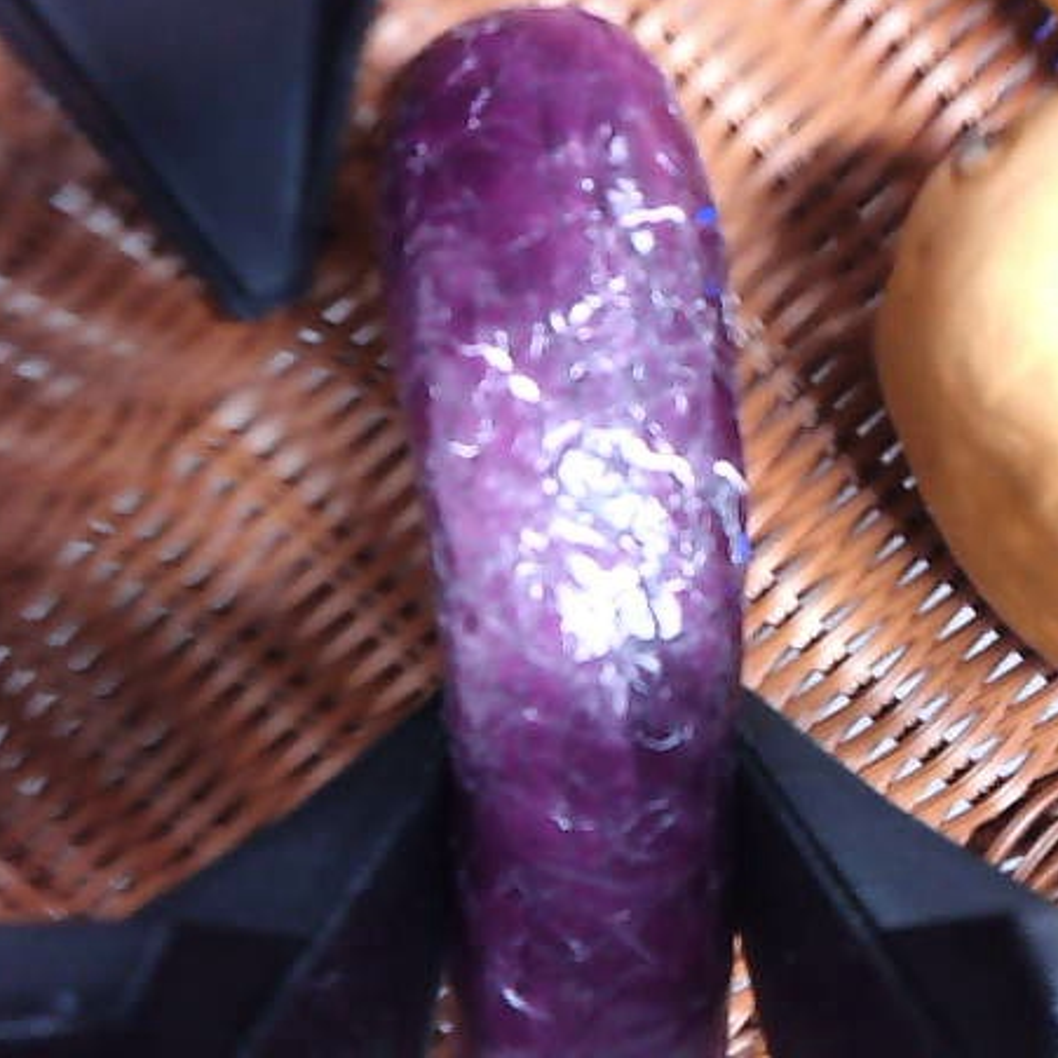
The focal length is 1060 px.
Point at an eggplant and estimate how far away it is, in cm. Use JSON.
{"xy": [552, 235], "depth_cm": 8.4}
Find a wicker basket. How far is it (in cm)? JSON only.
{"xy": [130, 601], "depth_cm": 17.1}
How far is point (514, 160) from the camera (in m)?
0.08
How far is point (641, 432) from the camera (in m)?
0.09
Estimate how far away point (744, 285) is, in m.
0.17
